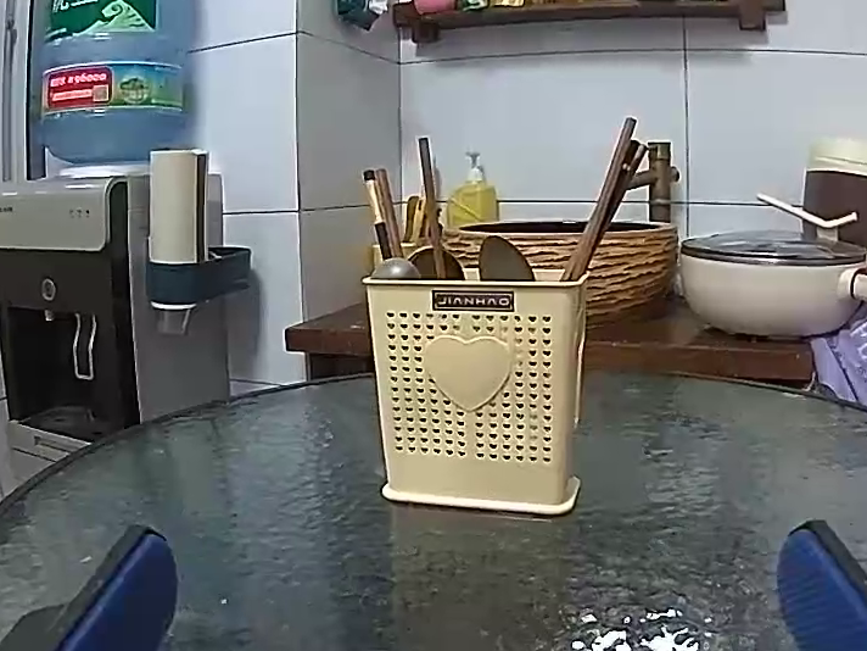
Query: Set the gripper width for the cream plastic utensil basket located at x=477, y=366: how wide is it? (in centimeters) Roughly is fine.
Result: 14 cm
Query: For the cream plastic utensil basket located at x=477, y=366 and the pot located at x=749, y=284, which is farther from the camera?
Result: the pot
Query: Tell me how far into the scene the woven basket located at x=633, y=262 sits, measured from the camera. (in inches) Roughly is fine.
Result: 43 in
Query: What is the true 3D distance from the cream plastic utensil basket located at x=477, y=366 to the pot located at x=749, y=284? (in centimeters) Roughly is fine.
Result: 61 cm
